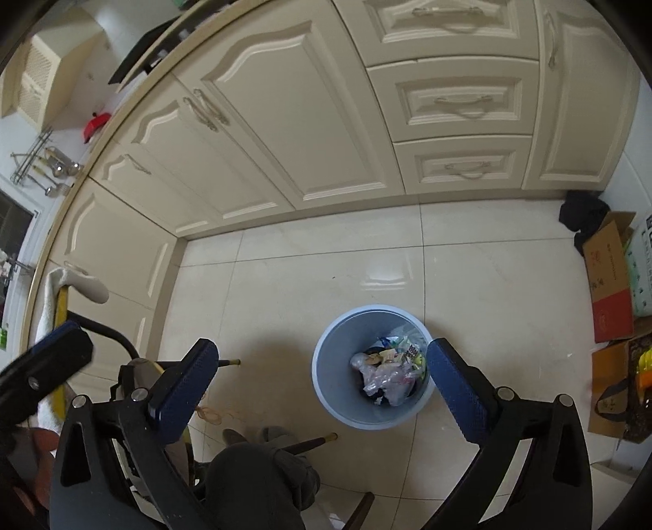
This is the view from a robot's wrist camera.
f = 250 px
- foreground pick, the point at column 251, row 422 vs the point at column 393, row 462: the point at column 393, row 462
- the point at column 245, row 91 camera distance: 47.4 cm
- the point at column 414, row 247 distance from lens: 78.4 cm
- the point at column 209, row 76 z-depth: 42.2 cm
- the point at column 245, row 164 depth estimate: 73.0 cm
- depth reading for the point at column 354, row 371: 62.1 cm
